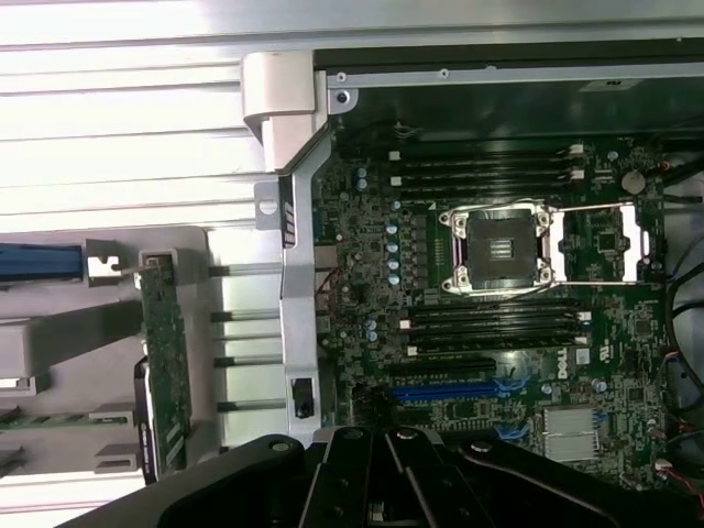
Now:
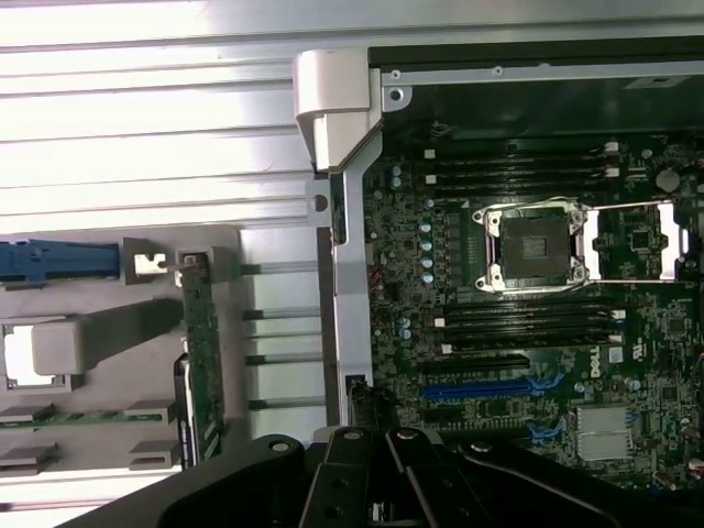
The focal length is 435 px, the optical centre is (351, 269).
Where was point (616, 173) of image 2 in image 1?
[581, 175]
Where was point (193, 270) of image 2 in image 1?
[154, 272]
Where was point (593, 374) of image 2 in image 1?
[560, 375]
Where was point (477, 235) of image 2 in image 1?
[444, 237]
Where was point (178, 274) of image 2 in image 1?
[137, 276]
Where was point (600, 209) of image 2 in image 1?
[565, 211]
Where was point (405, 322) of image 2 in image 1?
[370, 324]
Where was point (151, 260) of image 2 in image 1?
[104, 262]
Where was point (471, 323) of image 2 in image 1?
[438, 325]
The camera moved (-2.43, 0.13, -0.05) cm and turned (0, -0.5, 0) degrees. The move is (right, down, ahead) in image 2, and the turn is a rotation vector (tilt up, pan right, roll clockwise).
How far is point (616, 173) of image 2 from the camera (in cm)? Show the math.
In image 1: (581, 175)
Lens distortion: small
With the camera's turn undone = (581, 175) rotated by (0, 0.5, 0) degrees = (586, 175)
Shift in x = 586 - 616 = -30 px
Pixels from centre = 586 - 351 = 235 px
Depth = (focal length * move right - pixels from centre * move ahead) / shift = (435 * (-2.43) - 235 * (-0.05)) / (-30) = (-1057.05 - (-11.75)) / (-30) = -1045.3 / (-30) = 34.8 cm
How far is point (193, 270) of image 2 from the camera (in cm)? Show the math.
In image 1: (154, 272)
Lens distortion: small
With the camera's turn undone = (154, 272) rotated by (0, 0.5, 0) degrees = (159, 272)
Shift in x = 159 - 193 = -34 px
Pixels from centre = 159 - 351 = -192 px
Depth = (focal length * move right - pixels from centre * move ahead) / shift = (435 * (-2.43) - (-192) * (-0.05)) / (-34) = (-1057.05 - 9.6) / (-34) = -1066.65 / (-34) = 31.4 cm
